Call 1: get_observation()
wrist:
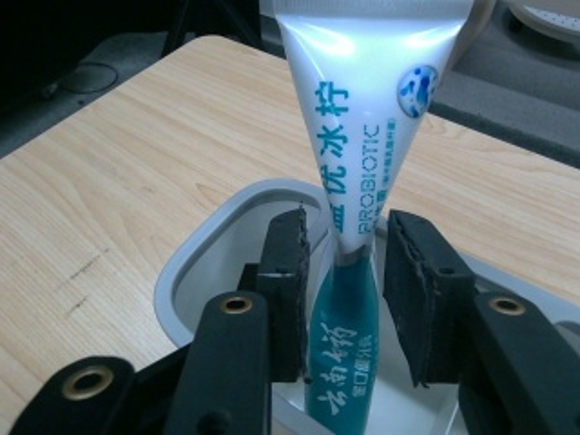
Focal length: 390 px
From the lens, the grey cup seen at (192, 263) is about 148 mm away.
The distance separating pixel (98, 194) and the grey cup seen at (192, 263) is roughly 204 mm.
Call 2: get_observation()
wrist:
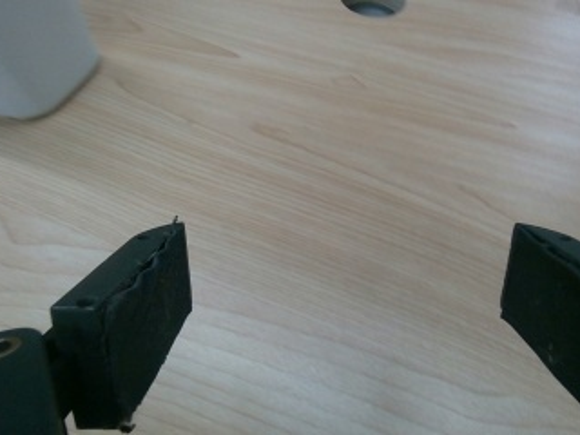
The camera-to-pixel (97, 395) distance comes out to 65 mm.
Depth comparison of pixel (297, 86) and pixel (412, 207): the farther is pixel (297, 86).
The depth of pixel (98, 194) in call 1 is 315 mm.
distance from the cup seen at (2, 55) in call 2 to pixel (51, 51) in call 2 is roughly 26 mm
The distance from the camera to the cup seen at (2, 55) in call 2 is 190 mm.
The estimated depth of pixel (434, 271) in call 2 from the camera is 176 mm.
